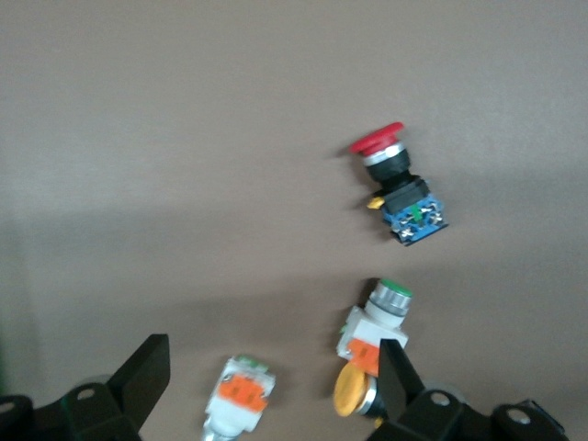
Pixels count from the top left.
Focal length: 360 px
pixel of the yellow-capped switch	(351, 392)
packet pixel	Can't see any packet
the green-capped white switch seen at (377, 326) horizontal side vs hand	Right
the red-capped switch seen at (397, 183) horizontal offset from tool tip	Right by 0.076 meters
